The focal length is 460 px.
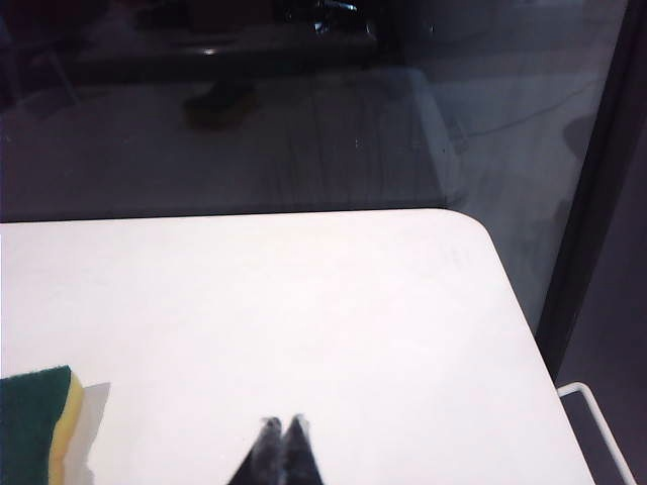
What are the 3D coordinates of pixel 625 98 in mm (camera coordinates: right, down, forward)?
(258, -124, 402)

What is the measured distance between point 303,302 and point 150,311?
4.84 inches

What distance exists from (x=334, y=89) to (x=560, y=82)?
0.206 meters

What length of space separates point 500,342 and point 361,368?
100 millimetres

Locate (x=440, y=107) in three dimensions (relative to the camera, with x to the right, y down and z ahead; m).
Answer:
(0.103, -0.124, 0.430)

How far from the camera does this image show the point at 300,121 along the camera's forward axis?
433 mm

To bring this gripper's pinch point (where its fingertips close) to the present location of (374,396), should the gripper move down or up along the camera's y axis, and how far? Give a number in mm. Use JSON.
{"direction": "down", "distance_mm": 62}

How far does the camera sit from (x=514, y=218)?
504mm

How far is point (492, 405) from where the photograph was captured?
28.3 cm

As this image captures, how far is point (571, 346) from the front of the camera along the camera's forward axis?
0.531 m

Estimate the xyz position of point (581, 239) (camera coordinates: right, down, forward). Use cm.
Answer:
(26.4, -0.1, 48.4)

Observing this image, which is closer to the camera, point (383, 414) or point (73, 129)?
point (383, 414)

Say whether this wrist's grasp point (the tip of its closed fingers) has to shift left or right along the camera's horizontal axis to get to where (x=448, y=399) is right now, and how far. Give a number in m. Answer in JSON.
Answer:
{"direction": "right", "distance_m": 0.083}

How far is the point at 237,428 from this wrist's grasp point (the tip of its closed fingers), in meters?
0.207

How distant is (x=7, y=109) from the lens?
424 millimetres

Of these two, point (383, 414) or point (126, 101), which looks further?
point (126, 101)

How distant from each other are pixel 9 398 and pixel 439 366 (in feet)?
0.873

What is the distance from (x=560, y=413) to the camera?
10.83 inches

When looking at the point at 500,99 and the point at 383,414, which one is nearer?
the point at 383,414

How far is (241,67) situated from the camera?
0.402 m

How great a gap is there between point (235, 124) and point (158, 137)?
7.6cm

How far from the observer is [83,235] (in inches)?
18.15

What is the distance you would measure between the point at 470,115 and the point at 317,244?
0.618ft

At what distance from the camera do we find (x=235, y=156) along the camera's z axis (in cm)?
45.2

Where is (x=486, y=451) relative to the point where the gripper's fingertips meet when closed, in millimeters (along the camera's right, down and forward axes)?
(97, 81, 164)
